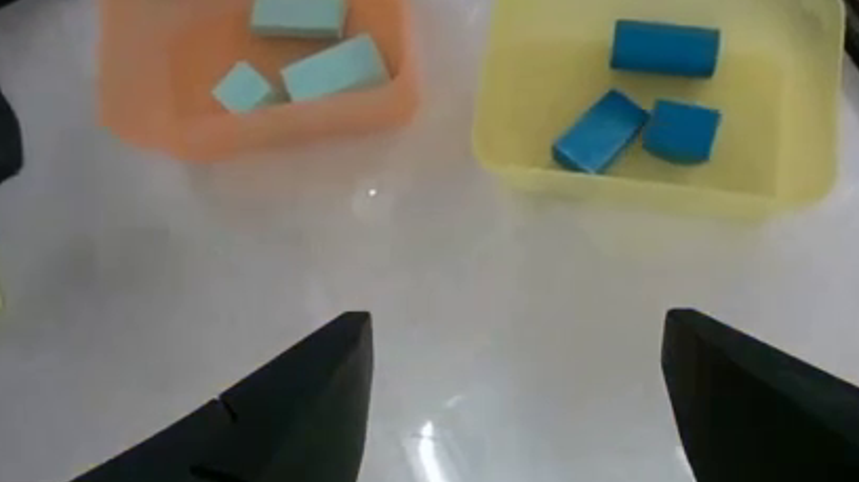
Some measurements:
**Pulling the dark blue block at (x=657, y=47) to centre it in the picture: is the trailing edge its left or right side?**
right

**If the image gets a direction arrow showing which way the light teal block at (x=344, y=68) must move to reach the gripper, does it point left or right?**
right

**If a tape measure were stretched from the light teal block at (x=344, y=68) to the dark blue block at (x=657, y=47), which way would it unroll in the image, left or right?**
right

